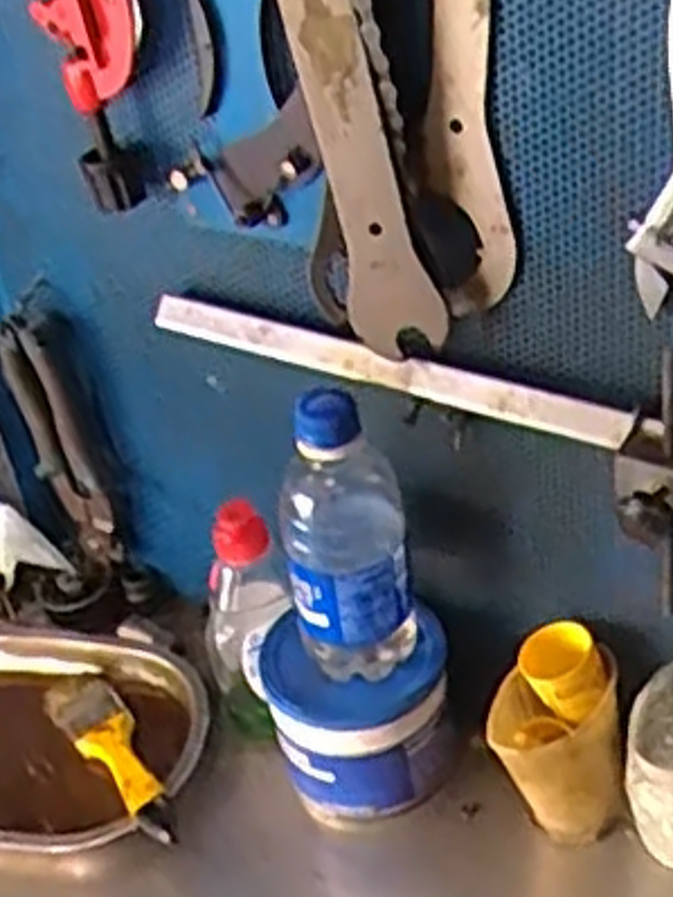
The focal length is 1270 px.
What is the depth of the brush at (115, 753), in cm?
75.3
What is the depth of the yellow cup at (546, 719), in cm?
69.2
